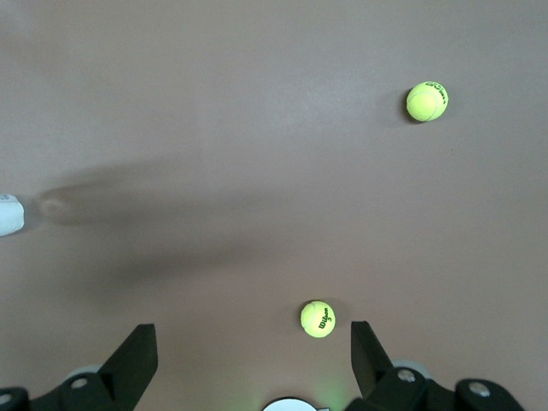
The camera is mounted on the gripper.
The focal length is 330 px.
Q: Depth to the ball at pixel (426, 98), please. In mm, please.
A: 562
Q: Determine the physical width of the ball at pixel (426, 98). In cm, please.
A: 6.8
